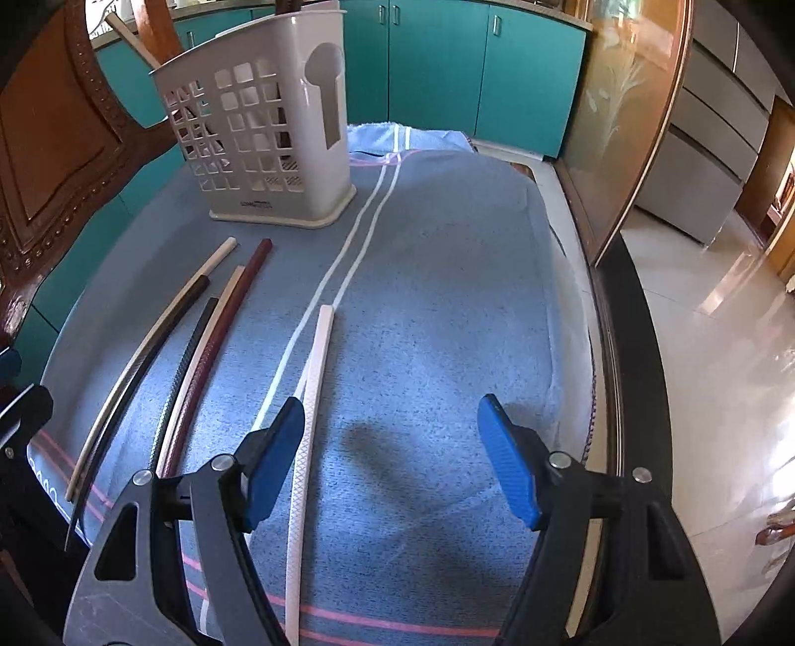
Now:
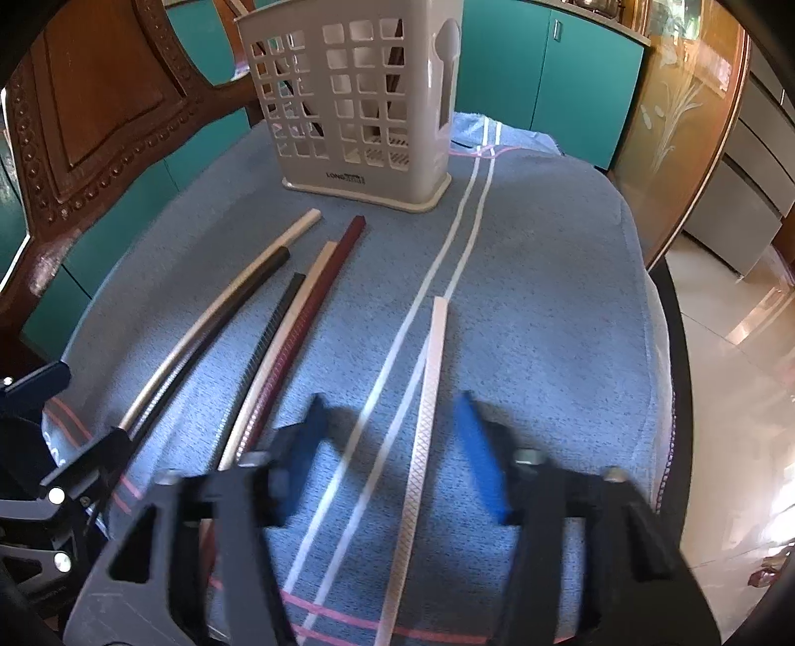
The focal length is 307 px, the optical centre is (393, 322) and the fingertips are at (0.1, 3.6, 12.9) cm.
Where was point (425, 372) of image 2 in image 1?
[308, 373]
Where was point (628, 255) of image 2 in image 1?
[534, 241]
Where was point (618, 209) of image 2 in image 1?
[524, 197]
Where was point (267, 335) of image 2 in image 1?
[187, 353]
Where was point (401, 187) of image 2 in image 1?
[301, 207]
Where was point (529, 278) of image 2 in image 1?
[416, 276]
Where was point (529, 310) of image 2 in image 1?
[412, 307]
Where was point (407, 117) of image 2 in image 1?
[292, 144]
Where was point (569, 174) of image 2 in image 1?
[470, 169]
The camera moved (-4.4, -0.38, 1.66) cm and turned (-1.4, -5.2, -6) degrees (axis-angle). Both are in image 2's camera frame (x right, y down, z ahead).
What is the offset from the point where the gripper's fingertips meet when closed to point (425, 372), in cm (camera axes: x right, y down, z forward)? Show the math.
Same point in image 1: (308, 373)
Lens distortion: small
Corrected for the turn = (308, 373) rotated by (1.4, 5.2, 6) degrees = (333, 357)
Shift in x = 333 - 425 = -92 px
Pixels from centre = 333 - 393 = -60 px
Depth = (focal length * move right - pixels from centre * move ahead) / shift = (307 * (-4.4) - (-60) * 1.66) / (-92) = (-1350.8 - (-99.6)) / (-92) = -1251.2 / (-92) = 13.6 cm
Right of the camera = (x - centre x) * depth / focal length = (425 - 393) * 13.6 / 307 = 1.4 cm
Down from the camera = (y - centre y) * depth / focal length = (372 - 322) * 13.6 / 307 = 2.2 cm
From the fingertips = (right, down, depth) - fingertips = (1.4, 2.2, 13.6) - (0.1, 3.6, 12.9) = (1.3, -1.4, 0.7) cm
Would closing now pinch that exact spot? maybe
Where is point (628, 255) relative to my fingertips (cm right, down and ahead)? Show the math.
Same point in image 1: (534, 241)
Lens distortion: too large to triangulate
Depth ≈ 16.1 cm
Right of the camera ≈ 16.1 cm
Down from the camera ≈ -4.6 cm
From the fingertips = (right, down, depth) - fingertips = (16.1, -4.6, 16.1) - (0.1, 3.6, 12.9) = (16.0, -8.2, 3.2) cm
Would closing now pinch that exact spot? no
